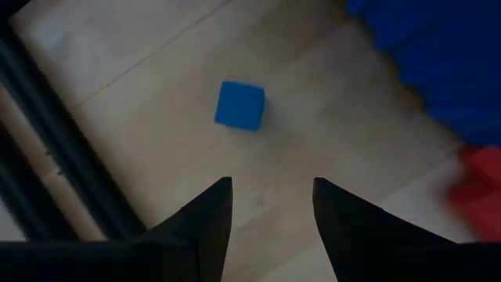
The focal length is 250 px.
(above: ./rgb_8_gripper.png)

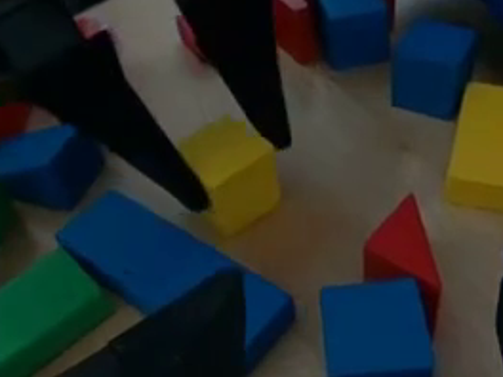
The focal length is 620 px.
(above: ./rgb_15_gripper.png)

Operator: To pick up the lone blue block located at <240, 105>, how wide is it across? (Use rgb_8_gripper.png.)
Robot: 1.2 in, roughly.
